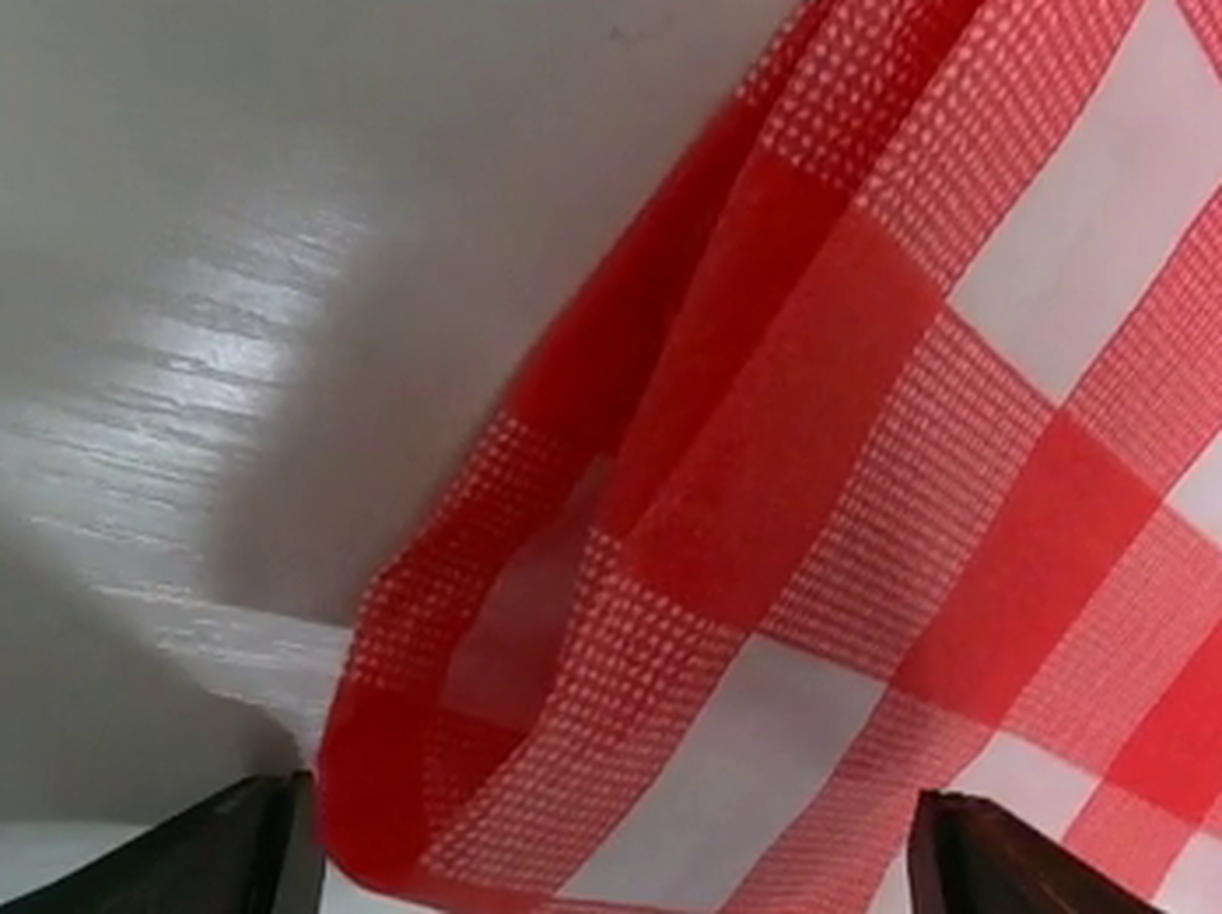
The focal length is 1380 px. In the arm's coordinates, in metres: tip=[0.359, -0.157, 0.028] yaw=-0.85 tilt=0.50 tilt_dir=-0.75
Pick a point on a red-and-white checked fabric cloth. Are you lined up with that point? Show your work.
Red-and-white checked fabric cloth: pixel (1171, 400)
Where the gripper would land: (605, 814)
Offset right in the picture ≈ 0.070 m
Offset up in the picture ≈ 0.029 m
Picture right, in the arm's axes = (cos(yaw), sin(yaw)) = (cos(-0.85), sin(-0.85)) = (0.660, -0.751)
Picture up, in the arm's axes = (-sin(yaw), cos(yaw)) = (0.751, 0.660)
Move = offset right × picture right + offset up × picture up = 0.070 × (0.660, -0.751) + 0.029 × (0.751, 0.660) = (0.068, -0.033) m
New position = tip + move = (0.359, -0.157) + (0.068, -0.033) = (0.427, -0.190) m
Distance to move = √(0.068² + (-0.033)²) = 0.076 m
Lined up (within 0.02 m)? 0.076 ≥ 0.02, so no
